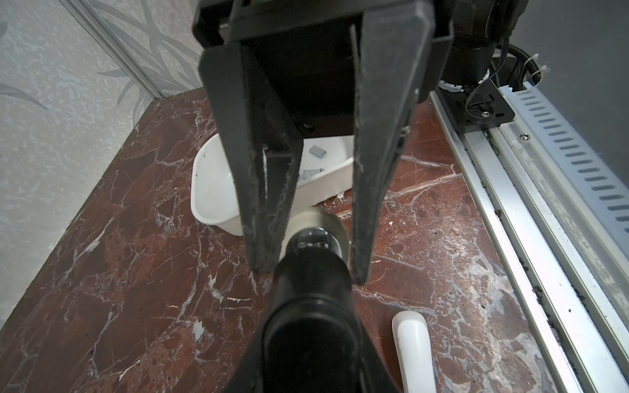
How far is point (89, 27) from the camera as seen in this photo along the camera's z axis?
1.813ft

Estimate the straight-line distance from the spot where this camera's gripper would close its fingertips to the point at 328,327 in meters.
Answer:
0.044

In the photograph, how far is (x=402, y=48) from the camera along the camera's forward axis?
0.063 m

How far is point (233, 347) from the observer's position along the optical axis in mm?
242

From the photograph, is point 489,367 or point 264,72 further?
point 489,367

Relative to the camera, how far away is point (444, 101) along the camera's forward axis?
332 millimetres

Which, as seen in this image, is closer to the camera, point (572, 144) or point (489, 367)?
point (489, 367)

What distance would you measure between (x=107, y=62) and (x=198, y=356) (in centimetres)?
74.9

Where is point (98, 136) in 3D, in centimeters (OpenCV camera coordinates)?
(-54.0, -13.9, 55.2)

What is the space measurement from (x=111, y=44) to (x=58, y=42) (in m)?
0.108

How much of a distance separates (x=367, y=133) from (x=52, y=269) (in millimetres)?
591

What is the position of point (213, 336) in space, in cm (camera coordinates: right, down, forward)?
(-11.5, 15.2, 25.4)

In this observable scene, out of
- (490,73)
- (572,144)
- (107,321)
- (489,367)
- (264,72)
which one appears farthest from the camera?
(490,73)

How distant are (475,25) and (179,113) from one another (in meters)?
0.622

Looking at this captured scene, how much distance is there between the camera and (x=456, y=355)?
19.2cm

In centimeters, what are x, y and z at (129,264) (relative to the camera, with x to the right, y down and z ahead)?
(-29.0, 10.1, 34.7)

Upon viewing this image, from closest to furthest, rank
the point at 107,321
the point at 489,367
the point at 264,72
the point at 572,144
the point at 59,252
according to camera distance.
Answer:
the point at 264,72, the point at 489,367, the point at 572,144, the point at 107,321, the point at 59,252

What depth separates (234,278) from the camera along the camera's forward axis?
0.286 meters

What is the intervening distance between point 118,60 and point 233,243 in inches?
26.29

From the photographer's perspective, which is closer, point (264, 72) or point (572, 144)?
point (264, 72)

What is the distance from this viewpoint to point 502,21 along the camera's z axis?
241 mm

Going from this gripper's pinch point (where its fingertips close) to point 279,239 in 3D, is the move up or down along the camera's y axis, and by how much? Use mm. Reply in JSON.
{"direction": "up", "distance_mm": 33}

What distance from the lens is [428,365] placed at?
0.168 meters

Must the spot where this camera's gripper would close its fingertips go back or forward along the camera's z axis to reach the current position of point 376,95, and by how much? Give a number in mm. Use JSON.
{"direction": "back", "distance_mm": 29}

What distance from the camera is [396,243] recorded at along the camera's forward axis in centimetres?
25.4

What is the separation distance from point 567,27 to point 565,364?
47.4cm

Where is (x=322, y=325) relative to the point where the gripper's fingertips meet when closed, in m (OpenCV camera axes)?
(0.003, -0.020, -0.039)
